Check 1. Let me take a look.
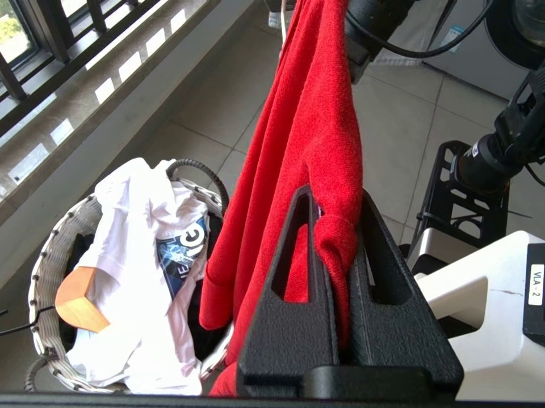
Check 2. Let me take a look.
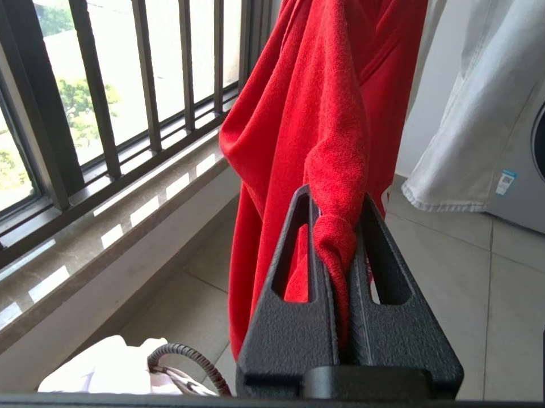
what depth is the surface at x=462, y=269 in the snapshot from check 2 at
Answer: About 45.1 in
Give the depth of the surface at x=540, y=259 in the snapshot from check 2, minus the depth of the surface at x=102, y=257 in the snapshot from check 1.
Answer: 21.5 in
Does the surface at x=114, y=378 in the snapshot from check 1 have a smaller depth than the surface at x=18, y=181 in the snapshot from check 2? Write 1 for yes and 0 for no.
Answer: 1
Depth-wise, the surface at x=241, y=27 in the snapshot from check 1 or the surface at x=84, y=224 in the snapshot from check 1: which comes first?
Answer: The surface at x=84, y=224 in the snapshot from check 1
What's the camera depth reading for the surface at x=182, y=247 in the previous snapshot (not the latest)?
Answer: About 26.6 in
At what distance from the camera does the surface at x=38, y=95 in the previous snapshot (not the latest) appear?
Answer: About 32.0 in
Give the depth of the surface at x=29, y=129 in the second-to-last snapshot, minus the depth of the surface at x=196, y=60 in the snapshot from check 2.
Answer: -7.7 in
